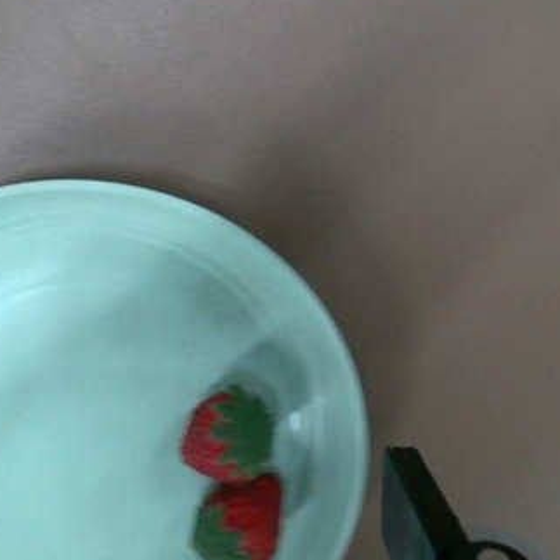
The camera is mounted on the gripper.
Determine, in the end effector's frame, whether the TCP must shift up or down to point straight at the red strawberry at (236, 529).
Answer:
Down
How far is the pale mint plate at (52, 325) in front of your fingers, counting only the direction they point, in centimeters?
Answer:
7.6 centimeters
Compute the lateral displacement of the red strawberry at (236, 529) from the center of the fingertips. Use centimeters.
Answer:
Right by 1.3 centimeters
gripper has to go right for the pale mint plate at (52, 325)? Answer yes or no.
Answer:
No
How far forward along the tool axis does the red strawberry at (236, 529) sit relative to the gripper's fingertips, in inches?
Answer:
2.5 inches
